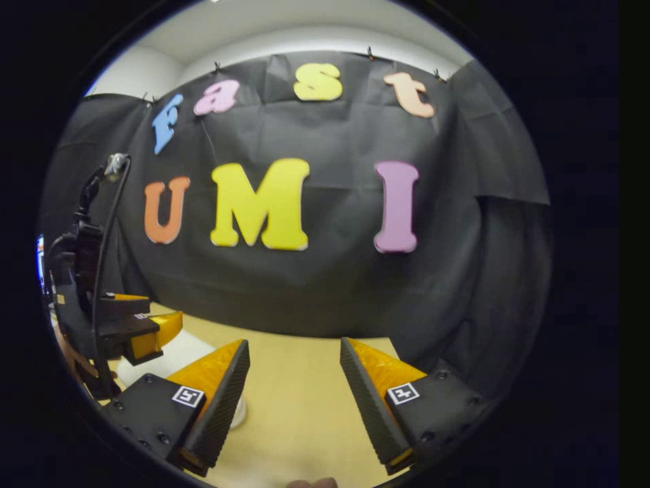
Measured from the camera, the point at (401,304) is 77 centimetres away.
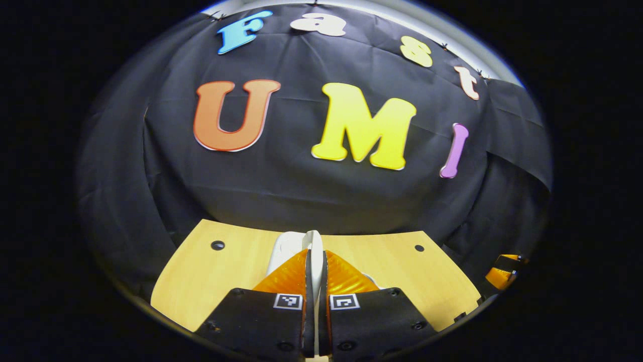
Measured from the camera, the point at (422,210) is 63 centimetres away.
